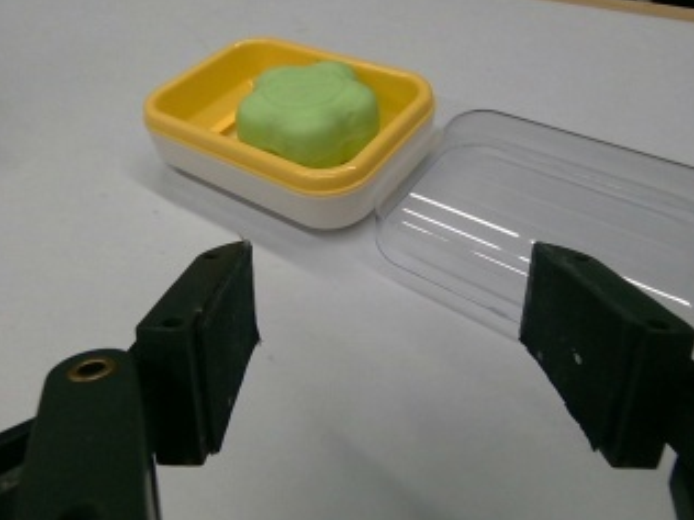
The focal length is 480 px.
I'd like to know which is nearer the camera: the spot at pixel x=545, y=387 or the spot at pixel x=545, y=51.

spot at pixel x=545, y=387

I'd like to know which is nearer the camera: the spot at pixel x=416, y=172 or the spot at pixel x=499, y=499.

spot at pixel x=499, y=499

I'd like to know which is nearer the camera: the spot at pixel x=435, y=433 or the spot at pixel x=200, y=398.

spot at pixel x=200, y=398

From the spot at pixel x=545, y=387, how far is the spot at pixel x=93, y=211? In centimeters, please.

22

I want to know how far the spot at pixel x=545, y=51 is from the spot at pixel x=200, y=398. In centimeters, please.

32

